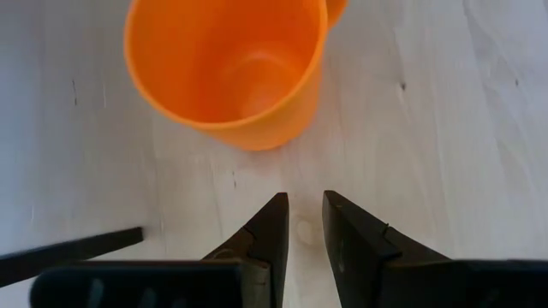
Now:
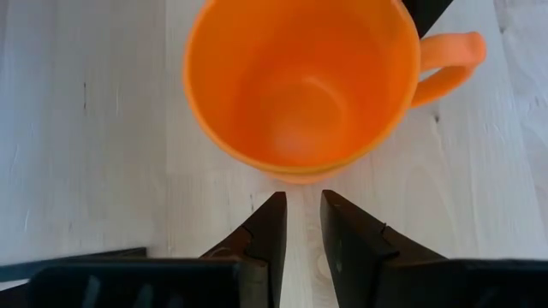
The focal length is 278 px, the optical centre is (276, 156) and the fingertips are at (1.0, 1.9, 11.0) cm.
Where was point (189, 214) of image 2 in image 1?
[178, 195]
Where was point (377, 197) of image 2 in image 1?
[347, 160]
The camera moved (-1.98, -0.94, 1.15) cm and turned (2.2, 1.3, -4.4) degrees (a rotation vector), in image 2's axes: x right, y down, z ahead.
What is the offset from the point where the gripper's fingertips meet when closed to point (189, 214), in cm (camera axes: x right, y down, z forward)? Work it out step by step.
Match in image 1: (178, 195)
Lens distortion: small
Without the rotation = (178, 195) rotated by (-2.2, -1.3, 4.4) degrees = (167, 198)
Shift in x = 167 - 189 = -22 px
Pixels from centre = 167 - 276 = -109 px
Depth = (focal length * move right - pixels from centre * move ahead) / shift = (278 * (-1.98) - (-109) * 1.15) / (-22) = (-550.44 - (-125.35)) / (-22) = -425.09 / (-22) = 19.3 cm
Right of the camera = (x - centre x) * depth / focal length = (189 - 276) * 19.3 / 278 = -6.0 cm
Down from the camera = (y - centre y) * depth / focal length = (214 - 156) * 19.3 / 278 = 4.0 cm
From the fingertips = (right, down, depth) - fingertips = (-6.0, 4.0, 19.3) - (1.0, 1.9, 11.0) = (-7.0, 2.1, 8.3) cm
Between the fingers? no
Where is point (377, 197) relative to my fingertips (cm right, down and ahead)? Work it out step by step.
Match in image 1: (347, 160)
Lens distortion: small
Without the rotation = (347, 160) rotated by (-2.2, -1.3, 4.4) degrees = (340, 176)
Shift in x = 340 - 377 = -37 px
Pixels from centre = 340 - 276 = 64 px
Depth = (focal length * move right - pixels from centre * move ahead) / shift = (278 * (-1.98) - 64 * 1.15) / (-37) = (-550.44 - 73.6) / (-37) = -624.04 / (-37) = 16.9 cm
Right of the camera = (x - centre x) * depth / focal length = (377 - 276) * 16.9 / 278 = 6.1 cm
Down from the camera = (y - centre y) * depth / focal length = (197 - 156) * 16.9 / 278 = 2.5 cm
From the fingertips = (right, down, depth) - fingertips = (6.1, 2.5, 16.9) - (1.0, 1.9, 11.0) = (5.1, 0.6, 5.9) cm
Between the fingers? no
